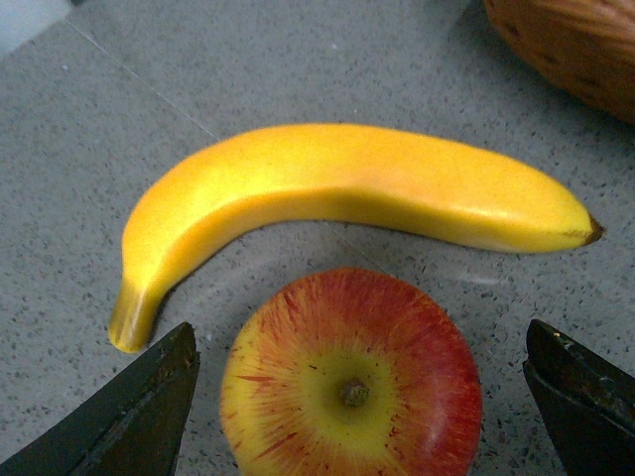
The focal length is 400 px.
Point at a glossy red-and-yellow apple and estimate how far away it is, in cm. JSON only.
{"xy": [351, 377], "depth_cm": 9.2}
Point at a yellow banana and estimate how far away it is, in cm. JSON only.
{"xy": [427, 185], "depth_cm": 14.8}
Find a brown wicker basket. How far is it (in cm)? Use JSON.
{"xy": [578, 42], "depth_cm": 14.1}
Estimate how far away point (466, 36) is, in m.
0.226
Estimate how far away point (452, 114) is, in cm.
20.2
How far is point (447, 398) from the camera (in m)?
0.089
